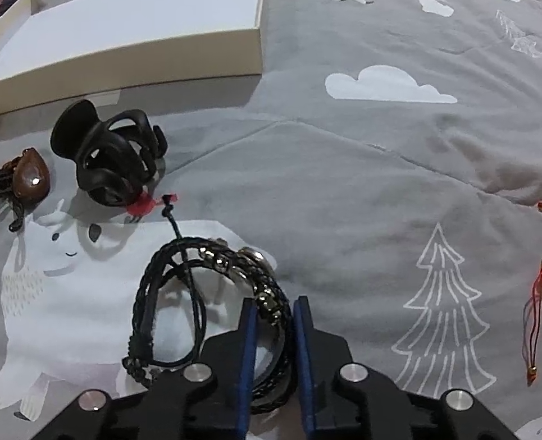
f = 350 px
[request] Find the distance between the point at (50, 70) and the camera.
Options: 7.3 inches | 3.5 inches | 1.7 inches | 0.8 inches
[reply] 7.3 inches
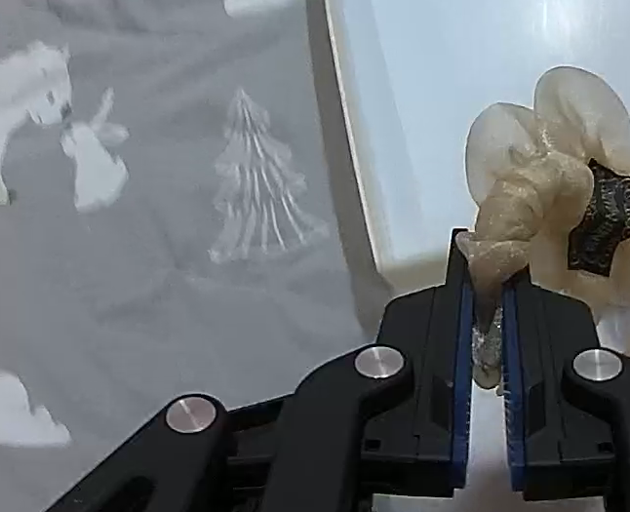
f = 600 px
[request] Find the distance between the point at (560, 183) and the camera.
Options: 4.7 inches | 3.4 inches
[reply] 4.7 inches
